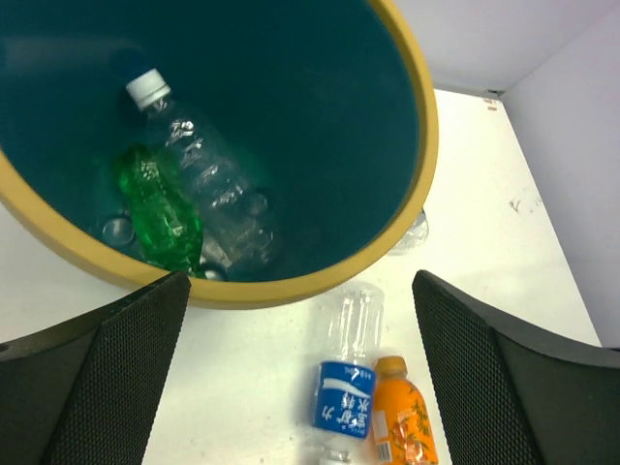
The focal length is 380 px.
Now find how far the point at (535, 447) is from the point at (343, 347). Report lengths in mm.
415 millimeters

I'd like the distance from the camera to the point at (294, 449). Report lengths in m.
About 0.399 meters from the camera.

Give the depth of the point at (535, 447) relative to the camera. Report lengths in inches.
Roughly 2.5 inches.

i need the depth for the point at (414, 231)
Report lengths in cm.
Looks like 51.6 centimeters.

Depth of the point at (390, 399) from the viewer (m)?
Roughly 0.414 meters from the viewpoint.

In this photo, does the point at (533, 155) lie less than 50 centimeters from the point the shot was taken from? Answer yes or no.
no

